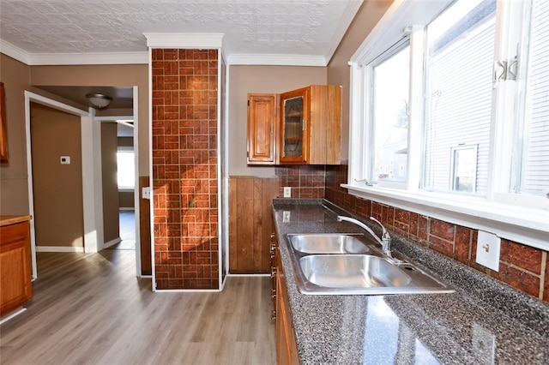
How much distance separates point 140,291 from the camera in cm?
259

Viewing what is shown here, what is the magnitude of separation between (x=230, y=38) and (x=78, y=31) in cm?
140

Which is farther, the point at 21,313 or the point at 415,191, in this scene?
the point at 21,313

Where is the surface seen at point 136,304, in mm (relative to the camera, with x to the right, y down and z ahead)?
(-1286, 1142, 2344)

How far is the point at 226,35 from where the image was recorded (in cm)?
242

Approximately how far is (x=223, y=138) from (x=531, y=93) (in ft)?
7.96

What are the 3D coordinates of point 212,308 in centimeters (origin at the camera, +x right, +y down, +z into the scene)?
(-57, 115, 229)

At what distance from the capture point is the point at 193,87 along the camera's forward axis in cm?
248

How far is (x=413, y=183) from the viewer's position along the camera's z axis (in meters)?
1.37

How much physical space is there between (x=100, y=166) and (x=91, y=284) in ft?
6.09

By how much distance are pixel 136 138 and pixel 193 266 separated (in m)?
1.55

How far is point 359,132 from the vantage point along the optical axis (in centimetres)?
201

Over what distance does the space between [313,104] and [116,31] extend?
1.96 meters

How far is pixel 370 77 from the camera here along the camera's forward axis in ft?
6.37

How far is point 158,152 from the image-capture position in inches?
99.2

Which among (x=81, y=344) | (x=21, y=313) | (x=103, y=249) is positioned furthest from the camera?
(x=103, y=249)

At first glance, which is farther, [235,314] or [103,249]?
[103,249]

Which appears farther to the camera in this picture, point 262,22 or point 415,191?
point 262,22

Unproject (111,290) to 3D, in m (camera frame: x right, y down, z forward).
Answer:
(-1.69, 1.13, 2.61)

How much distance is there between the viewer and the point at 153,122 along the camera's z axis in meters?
2.50

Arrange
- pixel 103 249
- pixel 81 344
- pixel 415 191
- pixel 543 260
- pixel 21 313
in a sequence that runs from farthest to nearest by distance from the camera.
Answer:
pixel 103 249
pixel 21 313
pixel 81 344
pixel 415 191
pixel 543 260

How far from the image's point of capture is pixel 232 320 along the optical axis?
6.93ft

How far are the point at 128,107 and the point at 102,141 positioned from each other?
0.72m
